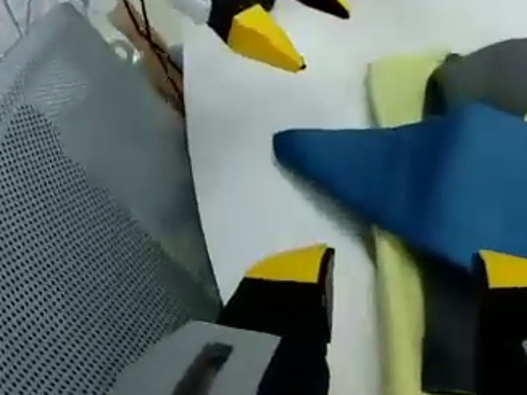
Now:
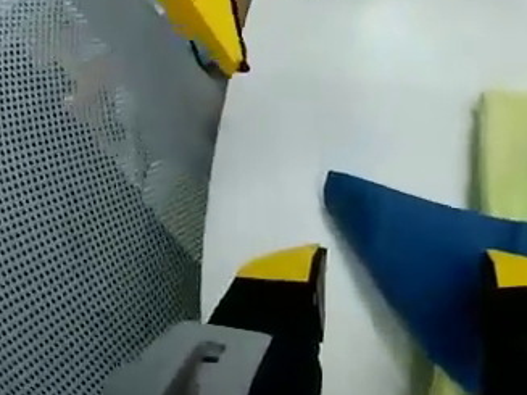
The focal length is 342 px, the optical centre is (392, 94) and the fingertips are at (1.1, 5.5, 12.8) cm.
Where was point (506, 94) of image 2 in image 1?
[389, 60]
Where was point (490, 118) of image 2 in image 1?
[378, 78]
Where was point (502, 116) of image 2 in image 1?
[386, 76]
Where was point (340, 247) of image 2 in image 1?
[293, 181]
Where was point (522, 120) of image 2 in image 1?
[403, 75]
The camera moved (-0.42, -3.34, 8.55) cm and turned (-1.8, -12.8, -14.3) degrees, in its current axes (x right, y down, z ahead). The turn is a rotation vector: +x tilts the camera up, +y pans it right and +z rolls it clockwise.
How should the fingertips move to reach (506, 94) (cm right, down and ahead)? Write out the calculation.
Same point in image 1: (389, 60)
Lens distortion: small
Corrected for the turn = (389, 60) rotated by (1.8, 12.8, 14.3) degrees = (476, 58)
Disparity in y = 58 − 94 = -36 px
Pixels from centre = 58 − 94 = -36 px
Depth = (focal length × move down − pixels from centre × move ahead) ÷ disparity = (342 × (-3.34) − (-36) × 8.55) ÷ (-36) = (-1142.28 − (-307.8)) ÷ (-36) = -834.48 ÷ (-36) = 23.2 cm
Right of the camera ≈ 8.1 cm
Down from the camera ≈ 0.0 cm
From the fingertips = (right, down, depth) − fingertips = (8.1, 0.0, 23.2) − (1.1, 5.5, 12.8) = (7.0, -5.5, 10.4) cm
Would closing now pinch that exact spot? no
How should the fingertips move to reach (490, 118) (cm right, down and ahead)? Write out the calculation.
Same point in image 1: (378, 78)
Lens distortion: small
Corrected for the turn = (378, 78) rotated by (1.8, 12.8, 14.3) degrees = (460, 74)
Disparity in y = 74 − 118 = -44 px
Pixels from centre = 74 − 94 = -20 px
Depth = (focal length × move down − pixels from centre × move ahead) ÷ disparity = (342 × (-3.34) − (-20) × 8.55) ÷ (-44) = (-1142.28 − (-171)) ÷ (-44) = -971.28 ÷ (-44) = 22.1 cm
Right of the camera ≈ 6.5 cm
Down from the camera ≈ 1.6 cm
From the fingertips = (right, down, depth) − fingertips = (6.5, 1.6, 22.1) − (1.1, 5.5, 12.8) = (5.4, -3.9, 9.3) cm
Would closing now pinch that exact spot? no
